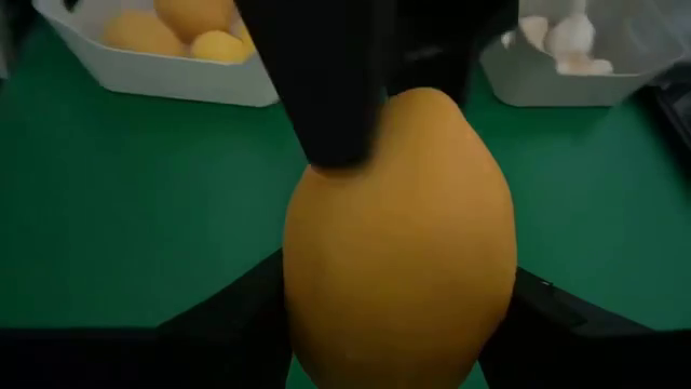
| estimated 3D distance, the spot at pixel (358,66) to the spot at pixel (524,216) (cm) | 34 |
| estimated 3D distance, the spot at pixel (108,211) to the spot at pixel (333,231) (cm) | 29 |
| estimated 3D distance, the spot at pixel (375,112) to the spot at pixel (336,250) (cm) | 3 |
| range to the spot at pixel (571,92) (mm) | 401 |
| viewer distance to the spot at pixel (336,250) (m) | 0.07 |
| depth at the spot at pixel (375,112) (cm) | 6 |
